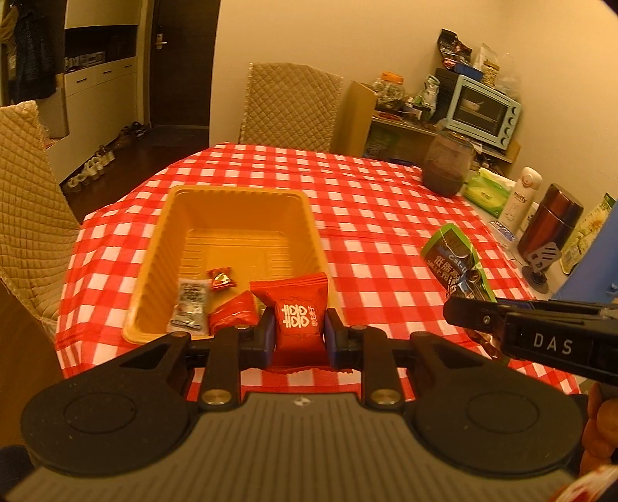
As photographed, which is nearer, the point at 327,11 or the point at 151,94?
the point at 327,11

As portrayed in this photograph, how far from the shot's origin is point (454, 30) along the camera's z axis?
44.11 inches

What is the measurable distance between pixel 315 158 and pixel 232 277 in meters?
0.475

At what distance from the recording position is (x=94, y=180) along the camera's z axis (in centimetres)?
186.5

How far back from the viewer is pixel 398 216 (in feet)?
1.918

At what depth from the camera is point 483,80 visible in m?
1.060

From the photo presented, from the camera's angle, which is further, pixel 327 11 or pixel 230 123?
pixel 230 123

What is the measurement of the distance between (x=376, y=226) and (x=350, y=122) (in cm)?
101.4

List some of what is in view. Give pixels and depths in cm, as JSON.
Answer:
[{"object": "red packet", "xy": [298, 320], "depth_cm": 14.1}]

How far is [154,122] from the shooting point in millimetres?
2876

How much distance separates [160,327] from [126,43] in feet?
10.480

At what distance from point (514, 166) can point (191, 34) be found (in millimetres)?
3118

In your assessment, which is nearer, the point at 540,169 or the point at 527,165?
the point at 540,169

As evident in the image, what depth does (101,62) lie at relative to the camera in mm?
1783

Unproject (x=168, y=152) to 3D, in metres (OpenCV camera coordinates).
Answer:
(-1.245, -0.856, 2.403)

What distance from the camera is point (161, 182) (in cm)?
54.2

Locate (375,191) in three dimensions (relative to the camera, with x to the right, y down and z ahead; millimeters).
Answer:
(173, -121, 650)

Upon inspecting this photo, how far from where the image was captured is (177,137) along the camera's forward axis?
8.859 ft
